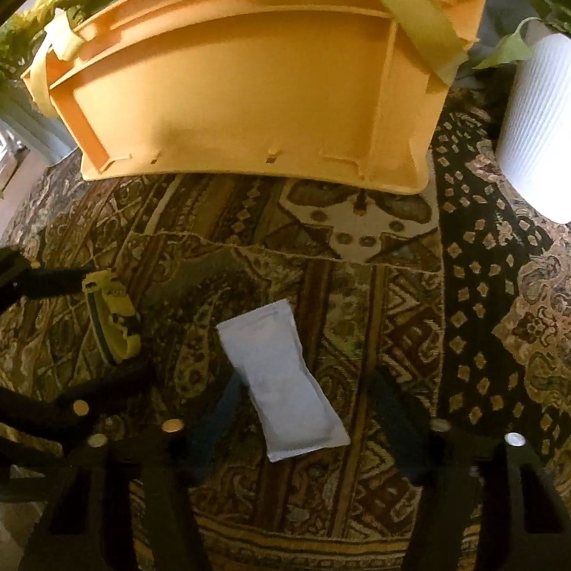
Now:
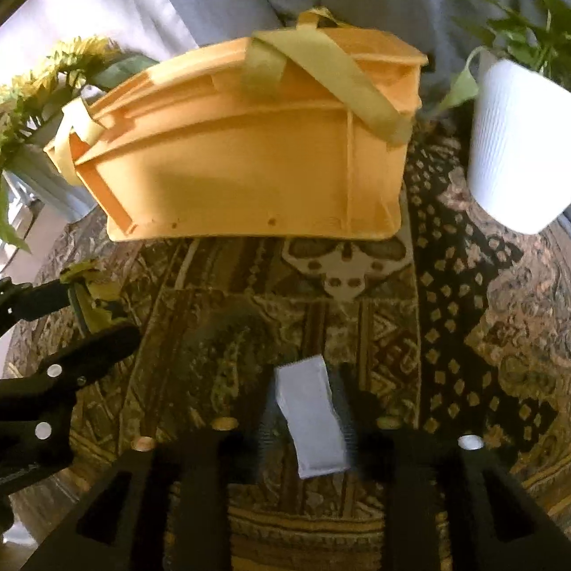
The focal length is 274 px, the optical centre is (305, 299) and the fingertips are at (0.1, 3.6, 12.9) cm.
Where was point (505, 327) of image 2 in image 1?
[534, 321]
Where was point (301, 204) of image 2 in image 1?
[311, 139]
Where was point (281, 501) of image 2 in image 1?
[255, 514]
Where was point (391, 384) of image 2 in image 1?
[406, 374]
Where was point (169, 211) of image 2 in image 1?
[151, 143]
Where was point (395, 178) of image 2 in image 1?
[427, 128]
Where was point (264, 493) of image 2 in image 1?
[234, 502]
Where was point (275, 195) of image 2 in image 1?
[280, 125]
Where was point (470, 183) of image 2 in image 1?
[500, 157]
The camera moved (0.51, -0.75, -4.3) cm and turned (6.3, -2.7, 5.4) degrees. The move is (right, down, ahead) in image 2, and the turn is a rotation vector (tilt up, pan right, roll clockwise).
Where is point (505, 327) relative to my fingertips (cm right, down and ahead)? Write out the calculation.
In image 1: (534, 321)
Lens distortion: too large to triangulate
Estimated depth ≈ 16.3 cm
Right of the camera ≈ 14.9 cm
Down from the camera ≈ 2.1 cm
From the fingertips = (right, down, depth) - fingertips = (14.9, 2.1, 16.3) - (0.1, 3.6, 12.9) = (14.8, -1.5, 3.4) cm
Between the fingers? no
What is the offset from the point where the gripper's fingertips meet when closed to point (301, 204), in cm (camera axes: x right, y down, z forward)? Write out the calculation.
In image 1: (311, 139)
Lens distortion: too large to triangulate
Estimated depth ≈ 19.6 cm
Right of the camera ≈ -0.3 cm
Down from the camera ≈ -7.1 cm
From the fingertips = (right, down, depth) - fingertips = (-0.3, -7.1, 19.6) - (0.1, 3.6, 12.9) = (-0.4, -10.7, 6.7) cm
Between the fingers? no
